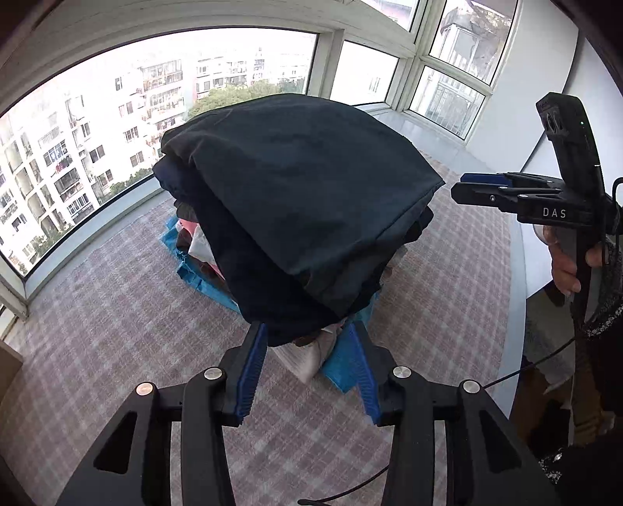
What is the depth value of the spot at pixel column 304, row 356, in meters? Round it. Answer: Approximately 0.23 m
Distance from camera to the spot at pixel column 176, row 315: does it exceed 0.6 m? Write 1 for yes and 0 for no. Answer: 0
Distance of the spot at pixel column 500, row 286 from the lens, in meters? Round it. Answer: Approximately 0.40 m
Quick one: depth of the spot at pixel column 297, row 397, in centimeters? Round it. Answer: Approximately 24 cm
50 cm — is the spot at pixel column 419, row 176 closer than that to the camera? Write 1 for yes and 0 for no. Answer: 1
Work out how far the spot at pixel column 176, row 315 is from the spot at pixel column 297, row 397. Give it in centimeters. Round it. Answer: Approximately 18 cm
